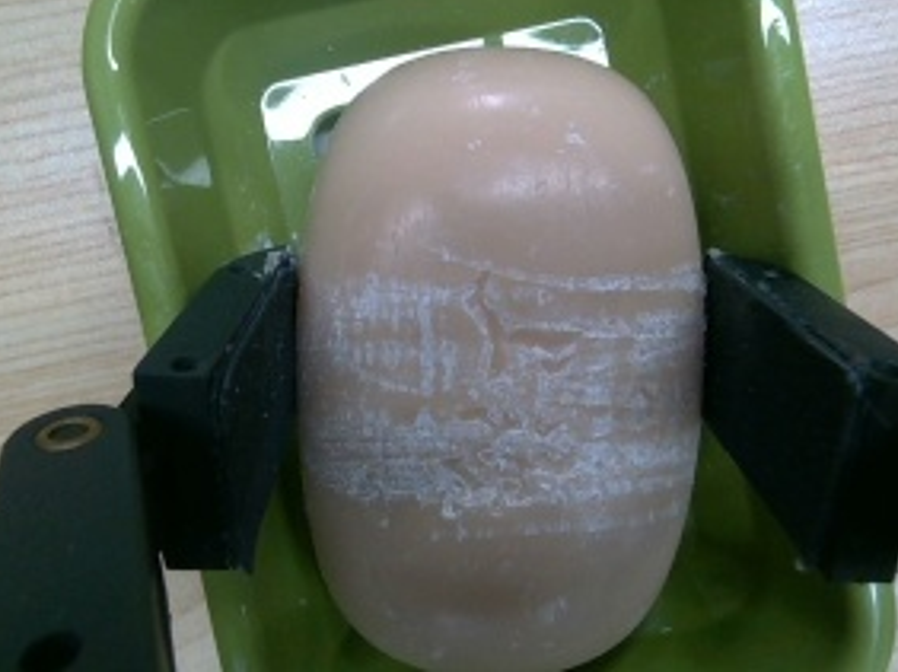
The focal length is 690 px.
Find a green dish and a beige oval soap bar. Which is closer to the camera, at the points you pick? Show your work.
Green dish: pixel (259, 4), depth ≈ 10.9 cm
Beige oval soap bar: pixel (501, 269), depth ≈ 7.5 cm
Comparison: 7.5 < 10.9
Answer: beige oval soap bar
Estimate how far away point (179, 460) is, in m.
0.07
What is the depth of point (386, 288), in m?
0.08
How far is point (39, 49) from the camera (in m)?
0.12
